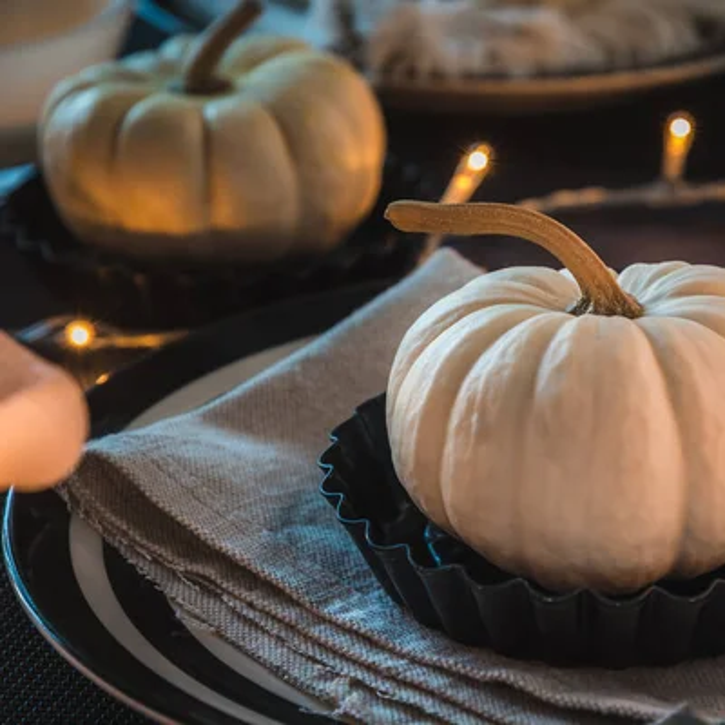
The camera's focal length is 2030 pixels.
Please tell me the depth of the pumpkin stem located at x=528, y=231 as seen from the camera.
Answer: about 38 cm
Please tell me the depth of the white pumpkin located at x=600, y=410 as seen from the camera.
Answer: about 36 cm
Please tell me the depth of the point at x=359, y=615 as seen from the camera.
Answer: about 38 cm
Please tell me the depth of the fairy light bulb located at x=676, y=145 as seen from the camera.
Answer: about 59 cm
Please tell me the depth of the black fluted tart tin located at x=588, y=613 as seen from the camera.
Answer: about 36 cm
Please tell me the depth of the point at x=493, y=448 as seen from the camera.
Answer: about 36 cm
